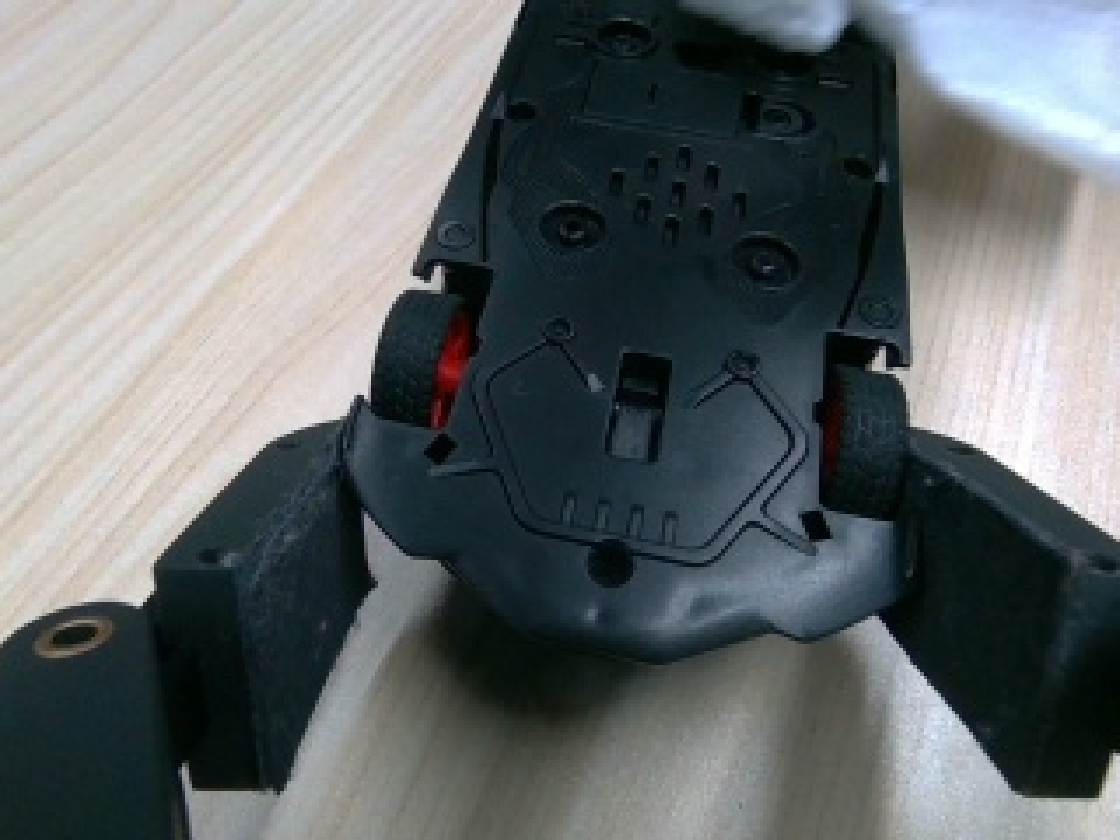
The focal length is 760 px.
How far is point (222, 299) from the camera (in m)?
0.153
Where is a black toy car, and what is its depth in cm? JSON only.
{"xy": [624, 446], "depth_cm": 8.3}
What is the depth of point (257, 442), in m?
0.134
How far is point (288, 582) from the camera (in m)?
0.073
